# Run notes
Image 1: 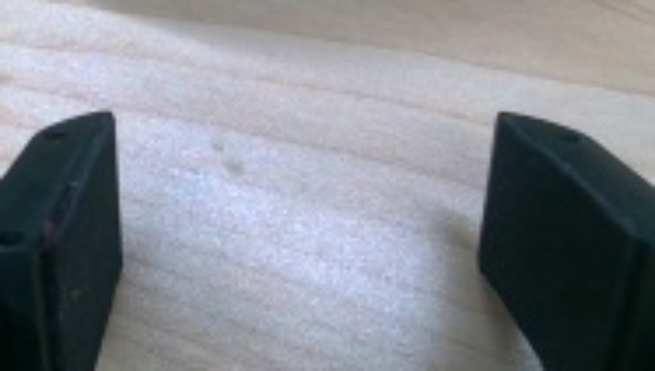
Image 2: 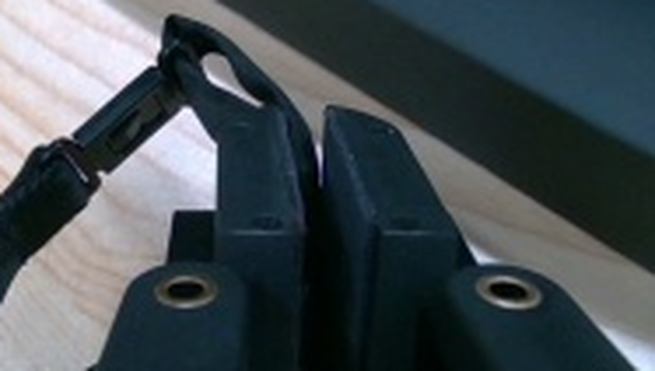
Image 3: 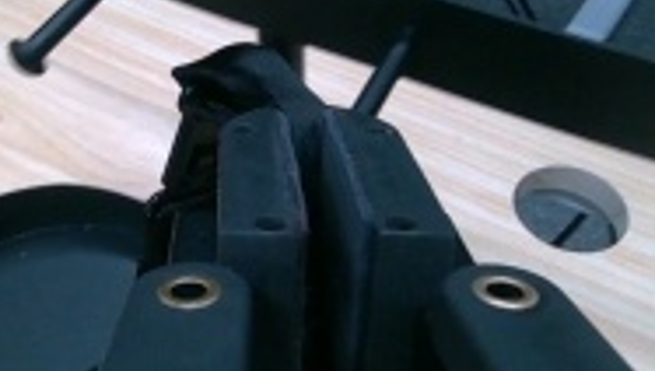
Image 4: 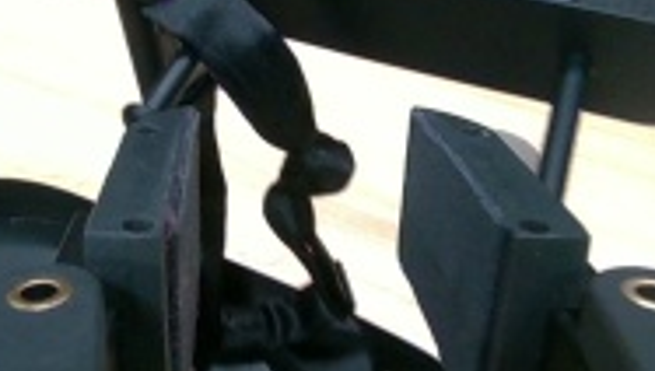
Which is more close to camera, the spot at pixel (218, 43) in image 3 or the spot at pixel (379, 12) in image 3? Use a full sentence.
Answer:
Comparing the spot at pixel (218, 43) in image 3 and the spot at pixel (379, 12) in image 3, the smaller distance from the camera belongs to the spot at pixel (379, 12) in image 3.
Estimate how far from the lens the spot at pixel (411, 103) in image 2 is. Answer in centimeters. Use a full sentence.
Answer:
Relative to the camera, the spot at pixel (411, 103) in image 2 sits at a depth of 14.2 cm.
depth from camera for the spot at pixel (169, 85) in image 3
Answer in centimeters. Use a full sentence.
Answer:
From the look of it, the spot at pixel (169, 85) in image 3 is 40.8 cm from the camera.
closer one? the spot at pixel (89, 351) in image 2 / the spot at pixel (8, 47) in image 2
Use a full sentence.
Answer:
When the spot at pixel (89, 351) in image 2 and the spot at pixel (8, 47) in image 2 are compared by distance to the camera, the closer is the spot at pixel (89, 351) in image 2.
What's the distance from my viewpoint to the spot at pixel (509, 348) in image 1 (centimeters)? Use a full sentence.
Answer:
Looking through the camera, the spot at pixel (509, 348) in image 1 is about 10.9 cm away.
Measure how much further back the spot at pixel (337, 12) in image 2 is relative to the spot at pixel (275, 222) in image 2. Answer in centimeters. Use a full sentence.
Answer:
The front-to-back separation from the spot at pixel (275, 222) in image 2 back to the spot at pixel (337, 12) in image 2 is 5.3 cm.
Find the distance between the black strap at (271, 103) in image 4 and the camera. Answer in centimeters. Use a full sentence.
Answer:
Seen from the camera, the black strap at (271, 103) in image 4 lies at a depth of 14.7 cm.
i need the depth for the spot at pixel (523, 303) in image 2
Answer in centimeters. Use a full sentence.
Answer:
Seen from the camera, the spot at pixel (523, 303) in image 2 lies at a depth of 7.2 cm.
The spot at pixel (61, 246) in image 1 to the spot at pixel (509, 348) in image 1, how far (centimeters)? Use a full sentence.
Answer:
The spot at pixel (61, 246) in image 1 and the spot at pixel (509, 348) in image 1 are 6.7 cm apart.
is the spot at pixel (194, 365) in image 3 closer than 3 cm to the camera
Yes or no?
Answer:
no
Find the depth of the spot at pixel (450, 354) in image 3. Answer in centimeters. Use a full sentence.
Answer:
In camera coordinates, the spot at pixel (450, 354) in image 3 has a depth of 7.1 cm.
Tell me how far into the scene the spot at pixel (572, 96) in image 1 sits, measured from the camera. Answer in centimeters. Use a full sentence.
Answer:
The estimated depth of the spot at pixel (572, 96) in image 1 from the camera is 12.9 cm.
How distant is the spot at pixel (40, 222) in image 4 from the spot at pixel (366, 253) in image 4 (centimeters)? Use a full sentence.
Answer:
Between the spot at pixel (366, 253) in image 4 and the spot at pixel (40, 222) in image 4, the distance is 14.7 cm.
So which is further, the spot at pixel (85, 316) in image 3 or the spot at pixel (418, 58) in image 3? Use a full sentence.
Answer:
Between the spot at pixel (85, 316) in image 3 and the spot at pixel (418, 58) in image 3, the greater distance from the camera belongs to the spot at pixel (85, 316) in image 3.
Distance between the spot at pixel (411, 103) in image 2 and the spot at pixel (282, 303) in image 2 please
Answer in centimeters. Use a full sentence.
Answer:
The segment joining the spot at pixel (411, 103) in image 2 and the spot at pixel (282, 303) in image 2 has a length of 7.1 cm.
